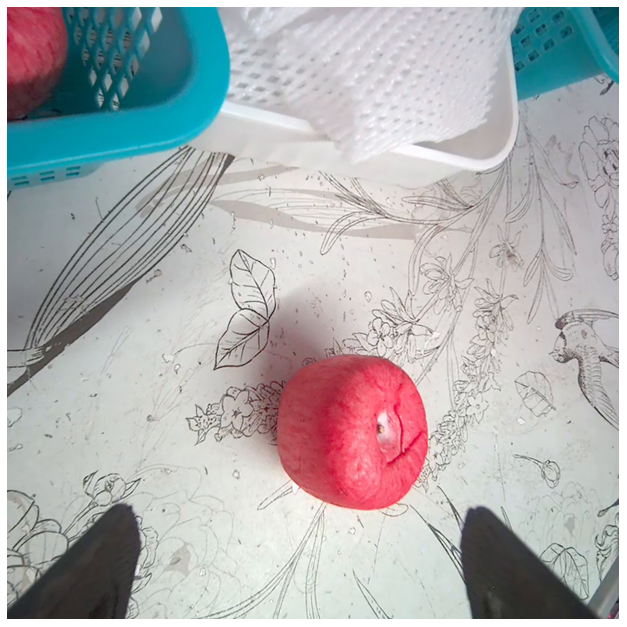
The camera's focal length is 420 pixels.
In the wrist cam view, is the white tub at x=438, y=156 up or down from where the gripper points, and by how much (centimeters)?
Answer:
up 4.6 centimeters
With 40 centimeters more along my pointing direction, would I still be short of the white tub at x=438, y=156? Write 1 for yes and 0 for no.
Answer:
0
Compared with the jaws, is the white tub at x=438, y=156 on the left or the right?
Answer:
right
